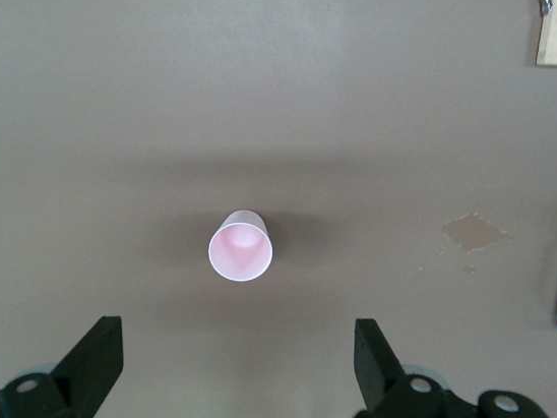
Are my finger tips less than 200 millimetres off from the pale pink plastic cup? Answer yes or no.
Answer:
no
